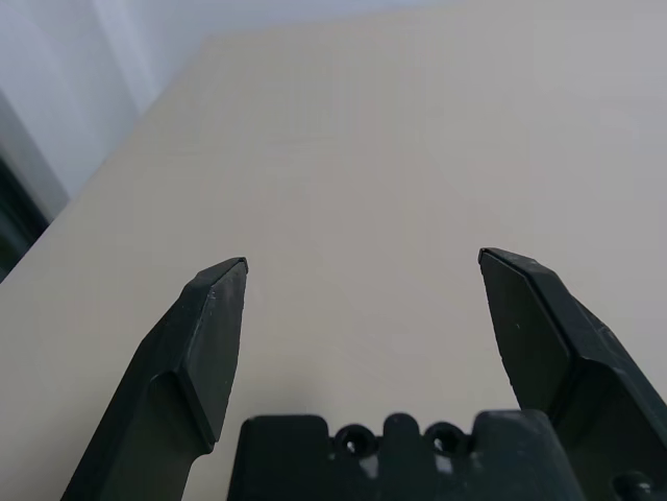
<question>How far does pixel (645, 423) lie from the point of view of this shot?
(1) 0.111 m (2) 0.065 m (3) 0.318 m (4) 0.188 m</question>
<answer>2</answer>
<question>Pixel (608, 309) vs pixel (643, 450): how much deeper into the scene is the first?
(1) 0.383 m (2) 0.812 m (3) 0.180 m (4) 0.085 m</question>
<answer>3</answer>
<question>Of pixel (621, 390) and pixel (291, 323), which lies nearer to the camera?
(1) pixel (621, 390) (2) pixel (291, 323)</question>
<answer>1</answer>
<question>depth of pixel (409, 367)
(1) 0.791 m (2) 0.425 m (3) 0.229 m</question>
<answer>3</answer>
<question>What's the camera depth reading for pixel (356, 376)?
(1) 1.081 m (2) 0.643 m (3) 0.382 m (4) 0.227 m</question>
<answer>4</answer>
